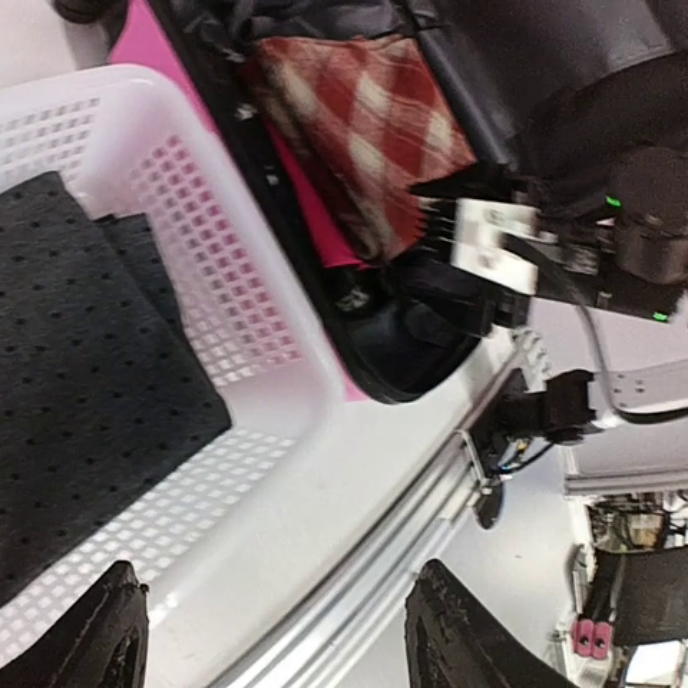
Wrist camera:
Looking at the plaid cloth at (357,106) and the grey dotted cloth at (23,386), the one lying closer to the gripper's fingertips is the grey dotted cloth.
Shifting the grey dotted cloth at (23,386) onto where the basket at (131,149) is means going, along the camera's axes, 47 mm to the right, 151 mm up and 45 mm forward.
